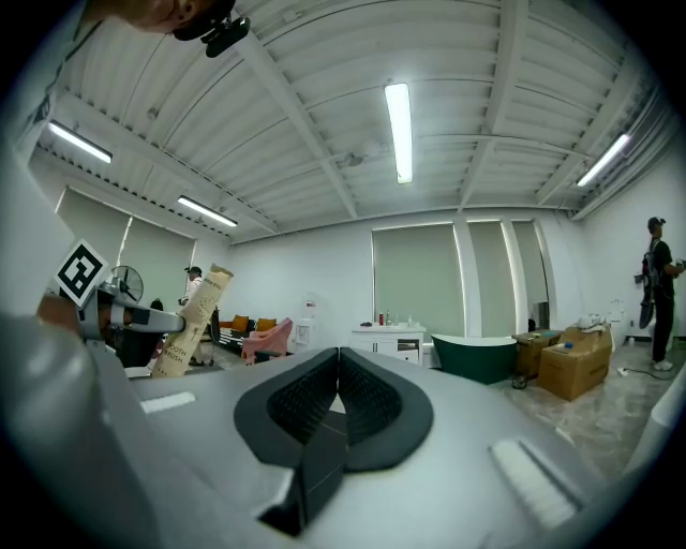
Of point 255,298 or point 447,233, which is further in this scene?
point 255,298

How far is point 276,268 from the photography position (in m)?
3.416

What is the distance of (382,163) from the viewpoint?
1.857 m

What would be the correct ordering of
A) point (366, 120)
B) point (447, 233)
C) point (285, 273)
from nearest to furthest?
1. point (366, 120)
2. point (447, 233)
3. point (285, 273)

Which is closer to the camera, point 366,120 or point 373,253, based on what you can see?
point 366,120

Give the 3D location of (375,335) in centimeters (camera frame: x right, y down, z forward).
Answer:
(45.8, 85.4, 205.4)

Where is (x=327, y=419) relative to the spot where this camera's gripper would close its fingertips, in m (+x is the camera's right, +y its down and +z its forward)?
(-0.031, 0.362, 0.251)

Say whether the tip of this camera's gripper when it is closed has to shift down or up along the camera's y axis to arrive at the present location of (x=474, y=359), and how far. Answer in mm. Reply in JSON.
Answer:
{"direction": "down", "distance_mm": 987}

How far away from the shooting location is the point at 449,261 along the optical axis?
2.457 m

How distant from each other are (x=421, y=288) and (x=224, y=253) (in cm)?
481.5

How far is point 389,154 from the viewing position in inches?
67.20

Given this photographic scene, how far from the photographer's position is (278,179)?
211.6 centimetres

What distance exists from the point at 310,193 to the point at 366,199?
37.45 inches

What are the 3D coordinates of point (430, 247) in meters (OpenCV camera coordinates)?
(1.556, -0.418, 2.612)

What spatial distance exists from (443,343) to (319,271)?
2.320 meters

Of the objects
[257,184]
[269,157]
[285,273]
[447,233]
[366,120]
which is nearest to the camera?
[366,120]

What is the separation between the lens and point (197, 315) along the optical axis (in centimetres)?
20.0

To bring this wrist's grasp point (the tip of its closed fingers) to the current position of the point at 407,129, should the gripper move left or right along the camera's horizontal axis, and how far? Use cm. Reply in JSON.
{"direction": "right", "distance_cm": 57.9}

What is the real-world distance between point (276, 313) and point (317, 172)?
2.714 m

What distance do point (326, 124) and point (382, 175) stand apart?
1.042 m

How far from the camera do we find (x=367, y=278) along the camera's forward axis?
9.112 ft

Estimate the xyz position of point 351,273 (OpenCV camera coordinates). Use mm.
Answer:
(173, 52, 2877)

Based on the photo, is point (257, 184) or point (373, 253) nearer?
point (257, 184)

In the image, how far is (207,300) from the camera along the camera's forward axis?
0.713 ft

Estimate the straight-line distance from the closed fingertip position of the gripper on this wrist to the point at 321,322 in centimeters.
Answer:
284.8

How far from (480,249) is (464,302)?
3.190ft

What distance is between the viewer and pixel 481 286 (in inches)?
84.36
